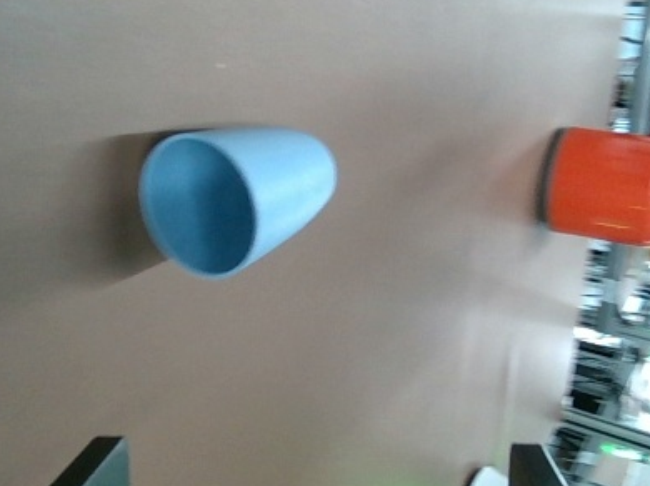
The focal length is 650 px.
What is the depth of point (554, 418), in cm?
151.0
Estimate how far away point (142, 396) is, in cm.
38.6
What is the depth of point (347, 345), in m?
0.589
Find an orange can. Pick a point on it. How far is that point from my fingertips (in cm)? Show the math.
Where the fingertips would meet: at (319, 479), depth ≈ 16.4 cm
Orange can: at (609, 185), depth ≈ 97.5 cm
Forward = object depth − fingertip depth = 97.5 − 16.4 = 81.1 cm
Right of the fingertips ≈ 38.7 cm
Down from the fingertips ≈ -13.7 cm
Distance = √(forward² + right² + down²) = √(81.1² + 38.7² + (-13.7)²) = 90.9 cm
